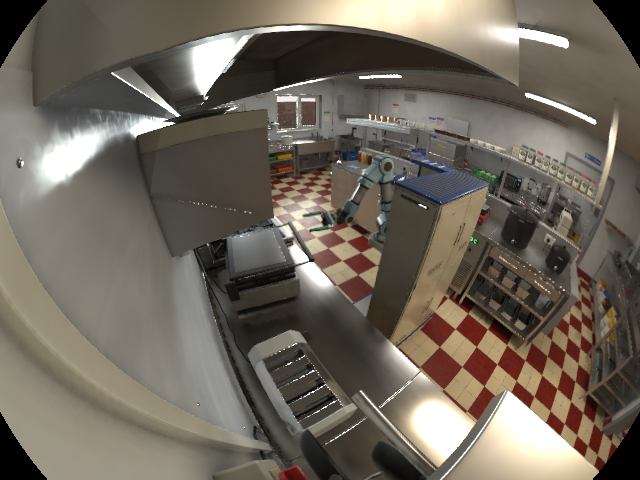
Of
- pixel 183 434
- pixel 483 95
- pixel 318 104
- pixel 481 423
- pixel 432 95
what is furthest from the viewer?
pixel 318 104

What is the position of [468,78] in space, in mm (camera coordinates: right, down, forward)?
(2476, -2693, 2335)

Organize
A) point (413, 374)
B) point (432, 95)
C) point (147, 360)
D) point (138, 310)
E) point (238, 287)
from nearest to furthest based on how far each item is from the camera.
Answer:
point (147, 360)
point (138, 310)
point (413, 374)
point (238, 287)
point (432, 95)

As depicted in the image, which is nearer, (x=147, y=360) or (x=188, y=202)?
(x=147, y=360)

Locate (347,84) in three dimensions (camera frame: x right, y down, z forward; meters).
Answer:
(0.828, -4.682, 5.403)

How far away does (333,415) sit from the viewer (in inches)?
18.36

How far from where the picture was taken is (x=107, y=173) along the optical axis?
0.622 feet

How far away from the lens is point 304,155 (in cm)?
596.0

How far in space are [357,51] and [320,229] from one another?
120.5 cm

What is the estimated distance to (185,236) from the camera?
522 mm

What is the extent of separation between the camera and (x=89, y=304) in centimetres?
10.5

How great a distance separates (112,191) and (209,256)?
1.094 m

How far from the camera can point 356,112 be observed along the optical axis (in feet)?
18.757

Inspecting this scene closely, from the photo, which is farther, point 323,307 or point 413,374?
point 323,307

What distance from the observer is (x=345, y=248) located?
296.7 cm

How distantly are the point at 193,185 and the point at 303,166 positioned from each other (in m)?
5.453

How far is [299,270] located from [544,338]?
9.864 ft

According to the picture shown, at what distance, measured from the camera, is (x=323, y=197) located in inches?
173.68

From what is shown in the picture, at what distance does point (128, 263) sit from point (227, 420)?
1.228ft

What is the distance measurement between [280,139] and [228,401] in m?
5.846

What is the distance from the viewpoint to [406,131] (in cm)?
222.4

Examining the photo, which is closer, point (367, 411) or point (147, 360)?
point (367, 411)

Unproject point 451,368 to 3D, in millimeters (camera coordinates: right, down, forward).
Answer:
(1171, 1144, 1467)
